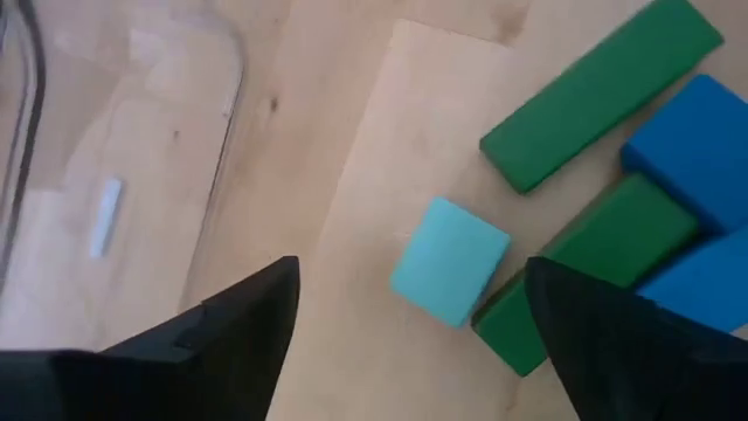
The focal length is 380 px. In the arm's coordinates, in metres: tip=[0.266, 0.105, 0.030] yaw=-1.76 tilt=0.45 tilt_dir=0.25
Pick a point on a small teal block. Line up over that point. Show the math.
Small teal block: pixel (450, 260)
Where the gripper would land: (419, 273)
Error right in the image ≈ 0.010 m
Error up in the image ≈ 0.005 m
Image right, in the arm's axes = (cos(yaw), sin(yaw)) = (cos(-1.76), sin(-1.76)) = (-0.188, -0.982)
Image up, in the arm's axes = (-sin(yaw), cos(yaw)) = (0.982, -0.188)
Move = error right · image right + error up · image up = 0.010 · (-0.188, -0.982) + 0.005 · (0.982, -0.188) = (0.003, -0.011) m
New position = tip + move = (0.266, 0.105) + (0.003, -0.011) = (0.269, 0.094) m
Distance to move = √(0.003² + (-0.011)²) = 0.011 m
Lined up before the move (within 0.02 m)? 0.011 < 0.02, so yes
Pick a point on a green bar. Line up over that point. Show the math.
Green bar: pixel (602, 94)
Where the gripper would land: (419, 273)
Error right in the image ≈ 0.060 m
Error up in the image ≈ 0.058 m
Image right, in the arm's axes = (cos(yaw), sin(yaw)) = (cos(-1.76), sin(-1.76)) = (-0.188, -0.982)
Image up, in the arm's axes = (-sin(yaw), cos(yaw)) = (0.982, -0.188)
Move = error right · image right + error up · image up = 0.060 · (-0.188, -0.982) + 0.058 · (0.982, -0.188) = (0.046, -0.070) m
New position = tip + move = (0.266, 0.105) + (0.046, -0.070) = (0.312, 0.035) m
Distance to move = √(0.046² + (-0.070)²) = 0.084 m
Lined up before the move (within 0.02 m)? 0.084 ≥ 0.02, so no
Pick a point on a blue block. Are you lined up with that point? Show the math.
Blue block: pixel (701, 140)
Where the gripper would land: (419, 273)
Error right in the image ≈ 0.084 m
Error up in the image ≈ 0.040 m
Image right, in the arm's axes = (cos(yaw), sin(yaw)) = (cos(-1.76), sin(-1.76)) = (-0.188, -0.982)
Image up, in the arm's axes = (-sin(yaw), cos(yaw)) = (0.982, -0.188)
Move = error right · image right + error up · image up = 0.084 · (-0.188, -0.982) + 0.040 · (0.982, -0.188) = (0.023, -0.090) m
New position = tip + move = (0.266, 0.105) + (0.023, -0.090) = (0.289, 0.015) m
Distance to move = √(0.023² + (-0.090)²) = 0.093 m
Lined up (within 0.02 m)? 0.093 ≥ 0.02, so no
